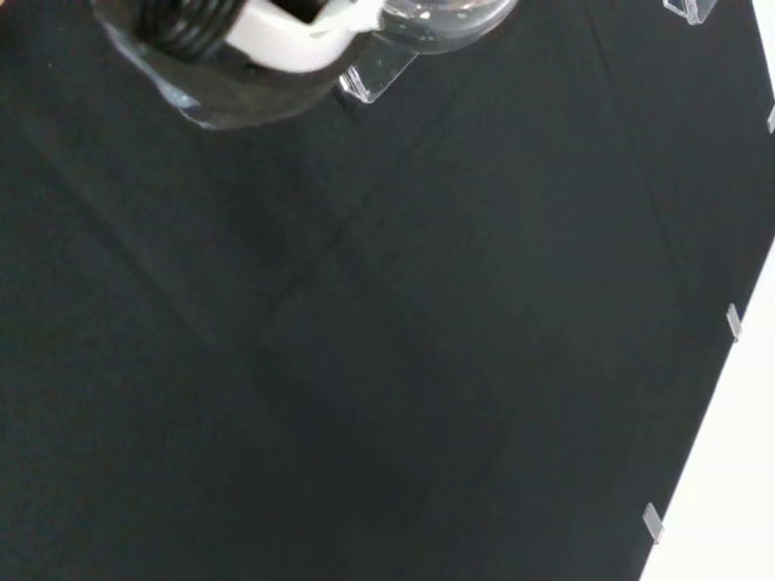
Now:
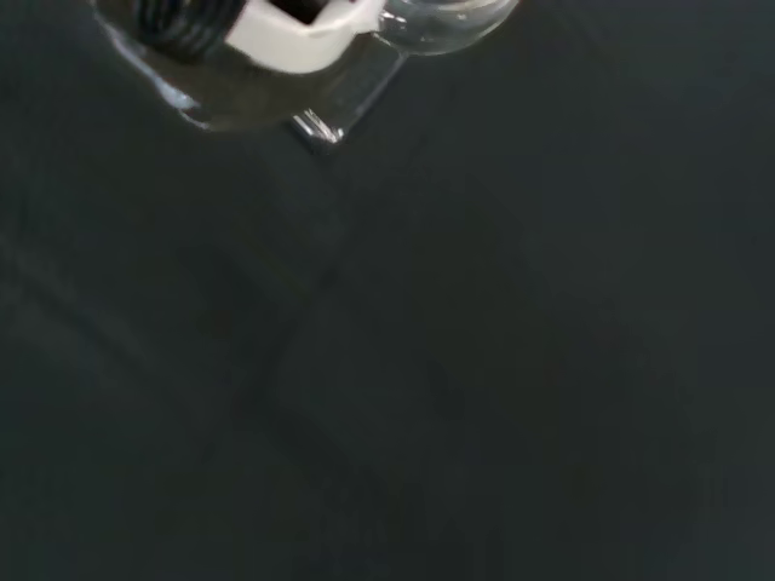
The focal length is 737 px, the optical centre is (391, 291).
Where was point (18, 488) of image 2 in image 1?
[43, 395]
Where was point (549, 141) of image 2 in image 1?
[542, 135]
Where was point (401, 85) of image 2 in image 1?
[433, 57]
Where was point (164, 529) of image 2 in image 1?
[162, 448]
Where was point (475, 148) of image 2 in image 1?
[482, 131]
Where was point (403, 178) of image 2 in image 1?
[417, 150]
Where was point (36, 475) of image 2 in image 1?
[60, 385]
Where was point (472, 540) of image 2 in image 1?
[407, 488]
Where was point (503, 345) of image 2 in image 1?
[465, 320]
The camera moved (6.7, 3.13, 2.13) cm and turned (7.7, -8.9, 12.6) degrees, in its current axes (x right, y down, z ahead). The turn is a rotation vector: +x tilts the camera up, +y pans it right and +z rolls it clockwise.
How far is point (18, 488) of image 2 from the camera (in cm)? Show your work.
Match in image 1: (43, 395)
Lens distortion: small
With the camera's turn undone = (43, 395) rotated by (-7.7, 8.9, -12.6) degrees = (205, 550)
Parallax in x = 205 - 18 = 187 px
Pixels from centre = 205 - 391 = -186 px
Depth = (focal length * move right - pixels from centre * move ahead) / parallax = (737 * 6.7 - (-186) * 2.13) / 187 = (4937.9 - (-396.18)) / 187 = 5334.08 / 187 = 28.5 cm
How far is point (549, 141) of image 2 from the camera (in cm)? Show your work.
Match in image 1: (542, 135)
Lens distortion: small
With the camera's turn undone = (542, 135) rotated by (-7.7, 8.9, -12.6) degrees = (632, 189)
Parallax in x = 632 - 549 = 83 px
Pixels from centre = 632 - 391 = 241 px
Depth = (focal length * move right - pixels from centre * move ahead) / parallax = (737 * 6.7 - 241 * 2.13) / 83 = (4937.9 - 513.33) / 83 = 4424.57 / 83 = 53.3 cm
